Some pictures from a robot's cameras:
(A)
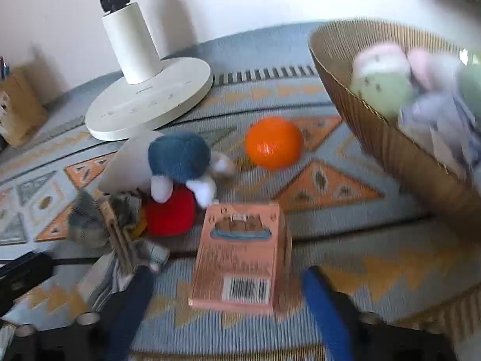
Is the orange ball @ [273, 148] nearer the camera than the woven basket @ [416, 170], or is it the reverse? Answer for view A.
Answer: the woven basket
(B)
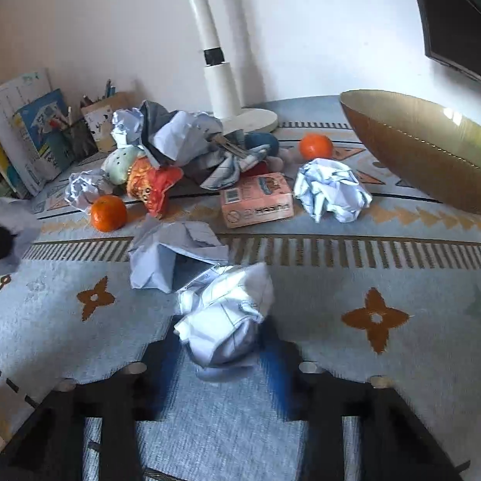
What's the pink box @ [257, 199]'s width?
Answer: roughly 5.6 centimetres
